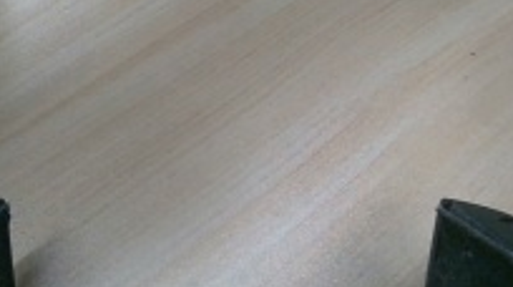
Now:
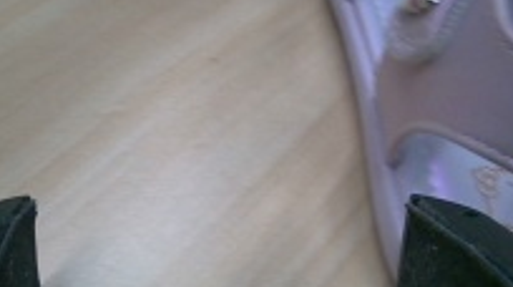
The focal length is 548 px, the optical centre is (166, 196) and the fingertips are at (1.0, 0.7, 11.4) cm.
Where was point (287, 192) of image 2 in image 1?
out of view
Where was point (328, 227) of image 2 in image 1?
out of view
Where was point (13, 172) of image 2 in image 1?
[266, 167]
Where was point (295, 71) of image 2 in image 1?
out of view
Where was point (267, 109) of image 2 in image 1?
out of view
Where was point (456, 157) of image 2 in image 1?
out of view
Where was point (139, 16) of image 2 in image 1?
[383, 1]
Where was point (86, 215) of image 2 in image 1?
[349, 220]
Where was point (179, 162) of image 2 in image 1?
[449, 167]
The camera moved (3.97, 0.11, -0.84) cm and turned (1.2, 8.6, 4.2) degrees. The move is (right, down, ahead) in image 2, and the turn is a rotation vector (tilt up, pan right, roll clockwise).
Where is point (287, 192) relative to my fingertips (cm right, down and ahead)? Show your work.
Same point in image 1: out of view, so can't triangulate
Depth ≈ 13.5 cm
Right of the camera = (x - centre x) · depth / focal length = (287 - 166) · 13.5 / 548 = 3.0 cm
Down from the camera = (y - centre y) · depth / focal length = (192 - 196) · 13.5 / 548 = -0.1 cm
Offset = (right, down, depth) - fingertips = (3.0, -0.1, 13.5) - (1.0, 0.7, 11.4) = (2.0, -0.8, 2.1) cm
If I closed now, would that point be between the fingertips? no
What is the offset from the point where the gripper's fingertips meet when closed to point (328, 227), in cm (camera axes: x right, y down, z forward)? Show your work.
Same point in image 1: out of view, so can't triangulate
Depth ≈ 13.1 cm
Right of the camera = (x - centre x) · depth / focal length = (328 - 166) · 13.1 / 548 = 3.9 cm
Down from the camera = (y - centre y) · depth / focal length = (227 - 196) · 13.1 / 548 = 0.7 cm
Offset = (right, down, depth) - fingertips = (3.9, 0.7, 13.1) - (1.0, 0.7, 11.4) = (2.9, 0.0, 1.7) cm
If I closed now, would that point be between the fingertips? no
